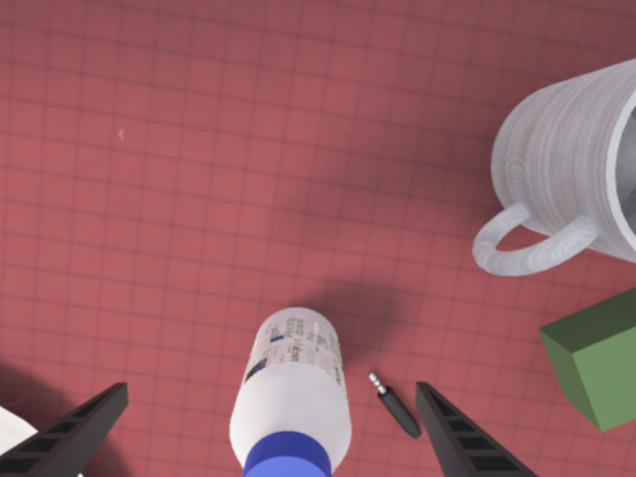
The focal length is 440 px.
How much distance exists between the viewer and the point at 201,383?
25.1cm

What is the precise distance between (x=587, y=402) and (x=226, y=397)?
0.635ft

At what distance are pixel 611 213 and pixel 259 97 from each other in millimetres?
164

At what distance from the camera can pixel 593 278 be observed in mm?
244

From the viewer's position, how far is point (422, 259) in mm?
241

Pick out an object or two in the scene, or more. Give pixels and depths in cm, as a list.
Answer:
- bottle (291, 409): 15.6 cm
- block (613, 355): 21.7 cm
- plug (397, 408): 24.6 cm
- mug (576, 170): 15.8 cm

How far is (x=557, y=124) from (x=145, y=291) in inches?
8.52

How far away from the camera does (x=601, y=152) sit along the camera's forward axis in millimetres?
144

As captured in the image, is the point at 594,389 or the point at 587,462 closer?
the point at 594,389

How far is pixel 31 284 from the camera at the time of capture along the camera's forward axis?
0.786 ft

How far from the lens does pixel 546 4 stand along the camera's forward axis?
0.718ft

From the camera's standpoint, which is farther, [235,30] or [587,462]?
[587,462]

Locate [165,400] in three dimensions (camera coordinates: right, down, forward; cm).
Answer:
(-8.9, 9.4, 25.3)

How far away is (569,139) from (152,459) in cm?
27.4

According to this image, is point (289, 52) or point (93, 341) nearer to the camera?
point (289, 52)

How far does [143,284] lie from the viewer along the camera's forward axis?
9.47 inches

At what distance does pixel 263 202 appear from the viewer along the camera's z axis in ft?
0.767

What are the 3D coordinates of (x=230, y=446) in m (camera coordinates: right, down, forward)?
(-0.052, 0.123, 0.259)
